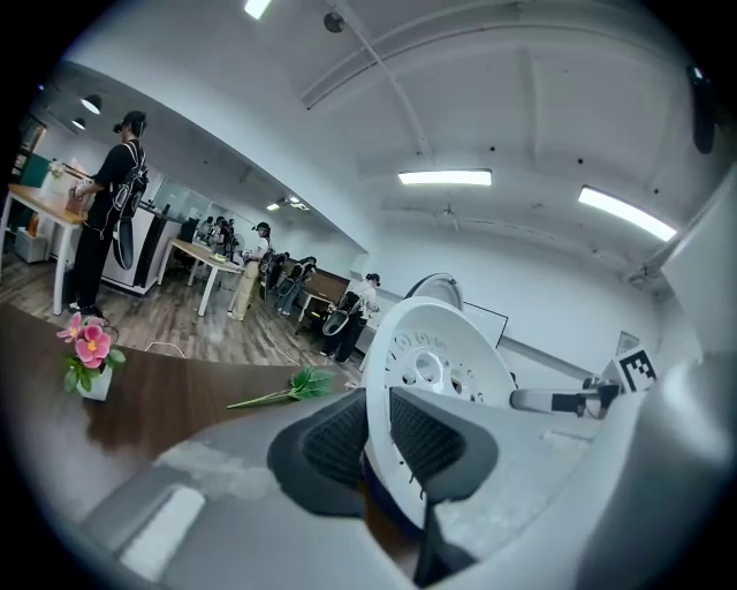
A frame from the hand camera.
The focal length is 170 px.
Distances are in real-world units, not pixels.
Pixel (385, 190) and pixel (389, 175) sit about 0.62 m from each other.
Looking at pixel (319, 271) and pixel (218, 345), what sits nearer the lens is pixel (218, 345).
Pixel (389, 175) appears at a camera distance of 2.50 m.
Measured from the camera, pixel (476, 197) is 2.22 m away.
The distance from the camera to pixel (385, 190) is 3.10 m.
The estimated depth of pixel (271, 317) from the camera is 3.08 m.
